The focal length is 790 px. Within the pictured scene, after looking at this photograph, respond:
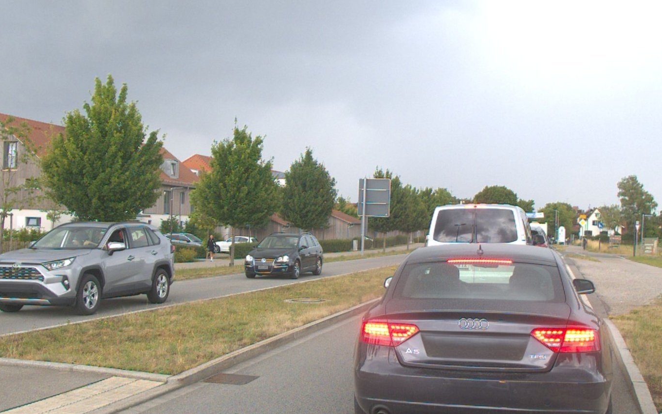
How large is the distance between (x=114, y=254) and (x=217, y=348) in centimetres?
596

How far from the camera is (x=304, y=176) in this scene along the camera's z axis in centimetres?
5111

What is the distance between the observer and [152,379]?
7795mm

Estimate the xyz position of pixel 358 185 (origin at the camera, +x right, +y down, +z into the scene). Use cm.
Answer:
(208, -162, 6170)

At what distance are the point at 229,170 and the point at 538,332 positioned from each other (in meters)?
35.5

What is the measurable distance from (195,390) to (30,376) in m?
1.74

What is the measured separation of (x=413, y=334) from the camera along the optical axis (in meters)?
5.15

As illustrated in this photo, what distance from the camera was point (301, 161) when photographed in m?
51.8

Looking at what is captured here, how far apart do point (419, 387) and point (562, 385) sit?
0.88 m

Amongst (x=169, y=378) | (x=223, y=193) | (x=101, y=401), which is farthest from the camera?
(x=223, y=193)

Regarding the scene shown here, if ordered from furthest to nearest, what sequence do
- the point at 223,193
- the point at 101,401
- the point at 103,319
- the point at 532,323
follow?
the point at 223,193, the point at 103,319, the point at 101,401, the point at 532,323

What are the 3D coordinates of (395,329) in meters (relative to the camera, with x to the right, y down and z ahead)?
(0.43, 0.77, 5.24)

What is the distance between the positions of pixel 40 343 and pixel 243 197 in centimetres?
2896

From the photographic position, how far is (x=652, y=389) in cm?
734

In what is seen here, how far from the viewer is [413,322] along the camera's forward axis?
5154 mm

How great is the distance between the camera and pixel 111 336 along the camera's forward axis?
10.7 m

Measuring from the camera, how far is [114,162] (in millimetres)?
27495

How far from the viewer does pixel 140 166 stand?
1105 inches

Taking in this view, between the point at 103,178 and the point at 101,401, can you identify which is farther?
the point at 103,178

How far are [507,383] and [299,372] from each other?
4055 mm

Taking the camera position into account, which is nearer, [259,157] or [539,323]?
[539,323]

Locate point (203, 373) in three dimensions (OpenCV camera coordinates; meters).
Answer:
(-1.35, 1.67, 8.20)

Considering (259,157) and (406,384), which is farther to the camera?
(259,157)
